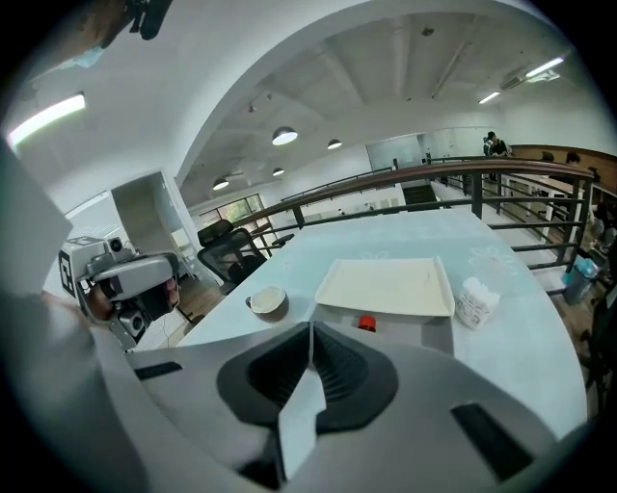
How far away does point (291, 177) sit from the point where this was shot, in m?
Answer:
6.47
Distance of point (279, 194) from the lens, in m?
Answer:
7.08
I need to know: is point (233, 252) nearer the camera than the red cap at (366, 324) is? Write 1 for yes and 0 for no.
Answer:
0
